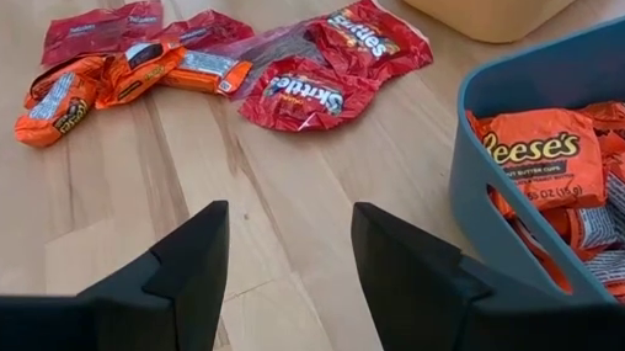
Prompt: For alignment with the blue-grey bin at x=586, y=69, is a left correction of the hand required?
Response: no

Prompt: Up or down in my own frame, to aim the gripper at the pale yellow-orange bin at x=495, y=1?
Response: up

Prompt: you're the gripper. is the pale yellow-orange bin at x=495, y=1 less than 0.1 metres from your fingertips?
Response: no

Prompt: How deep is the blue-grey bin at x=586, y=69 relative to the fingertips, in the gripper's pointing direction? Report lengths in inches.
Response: 4.5 inches

